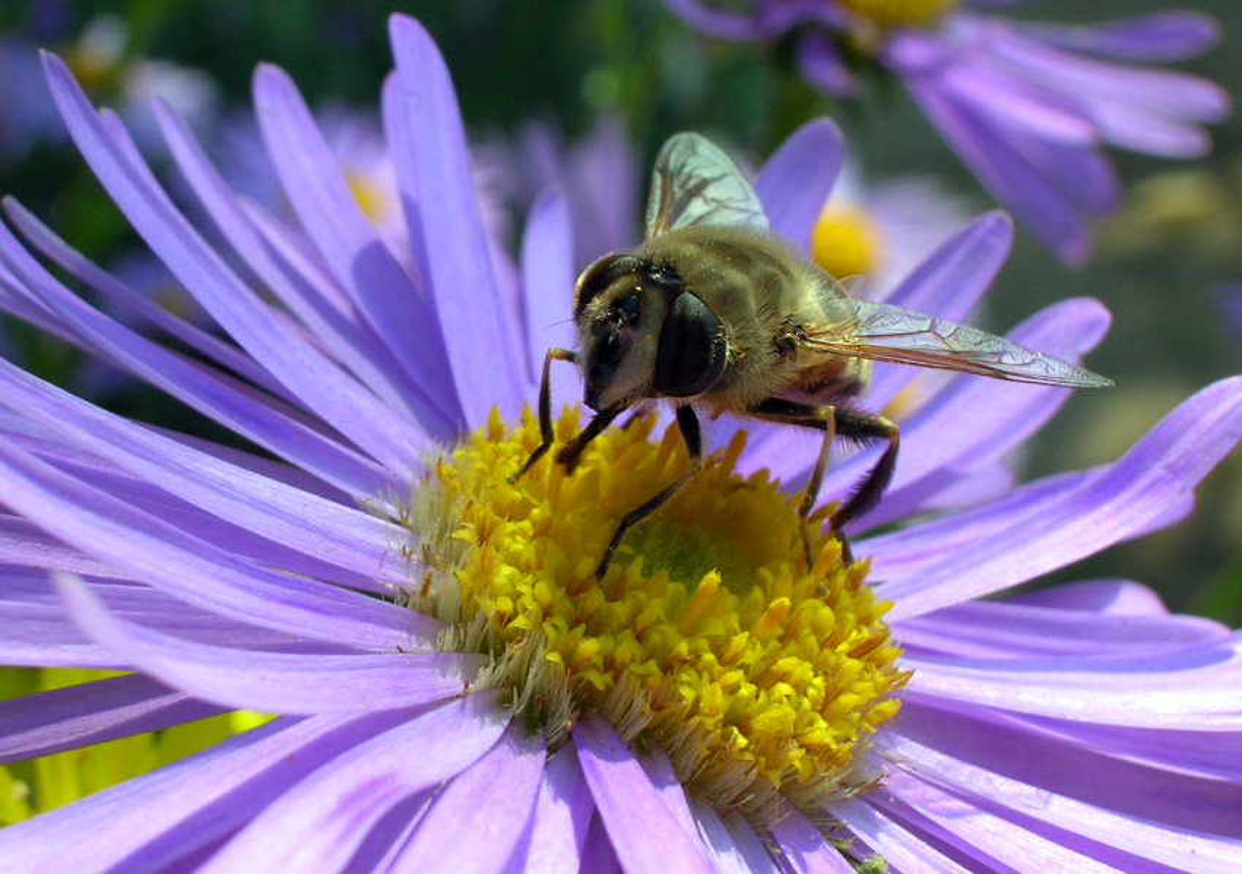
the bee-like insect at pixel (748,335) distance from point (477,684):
13 millimetres
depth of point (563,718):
51 millimetres
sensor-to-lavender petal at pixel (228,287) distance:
56 millimetres
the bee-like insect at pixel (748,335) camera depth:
55 millimetres
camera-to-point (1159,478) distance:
60 millimetres
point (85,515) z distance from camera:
44 millimetres
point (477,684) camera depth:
51 millimetres
